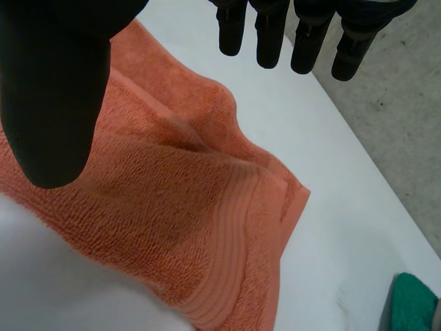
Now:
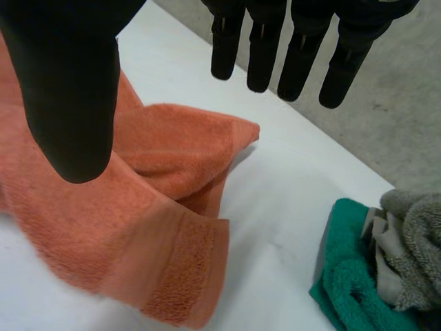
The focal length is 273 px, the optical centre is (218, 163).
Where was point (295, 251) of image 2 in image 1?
[359, 321]
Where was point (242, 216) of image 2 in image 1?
[317, 267]
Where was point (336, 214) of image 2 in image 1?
[403, 291]
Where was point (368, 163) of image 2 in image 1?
[426, 234]
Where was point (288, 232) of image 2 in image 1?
[354, 296]
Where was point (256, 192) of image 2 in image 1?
[331, 242]
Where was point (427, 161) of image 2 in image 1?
out of view
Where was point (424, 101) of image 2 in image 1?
out of view
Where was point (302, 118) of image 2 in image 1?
[372, 164]
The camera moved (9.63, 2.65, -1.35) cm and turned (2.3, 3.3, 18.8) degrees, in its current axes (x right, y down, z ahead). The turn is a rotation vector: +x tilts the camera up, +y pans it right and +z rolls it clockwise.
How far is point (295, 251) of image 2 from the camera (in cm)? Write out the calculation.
In image 1: (359, 321)
Lens distortion: small
Without the rotation = (359, 321) rotated by (-2.3, -3.3, -18.8) degrees = (387, 279)
Parallax in x = 387 - 295 = 92 px
Pixels from centre = 387 - 218 = 169 px
Depth = (focal length * move right - pixels from centre * move ahead) / parallax = (273 * 9.63 - 169 * (-1.35)) / 92 = (2628.99 - (-228.15)) / 92 = 2857.14 / 92 = 31.1 cm
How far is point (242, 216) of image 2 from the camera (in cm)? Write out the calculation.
In image 1: (317, 267)
Lens distortion: small
Without the rotation = (317, 267) rotated by (-2.3, -3.3, -18.8) degrees = (331, 242)
Parallax in x = 331 - 242 = 89 px
Pixels from centre = 331 - 218 = 113 px
Depth = (focal length * move right - pixels from centre * move ahead) / parallax = (273 * 9.63 - 113 * (-1.35)) / 89 = (2628.99 - (-152.55)) / 89 = 2781.54 / 89 = 31.3 cm
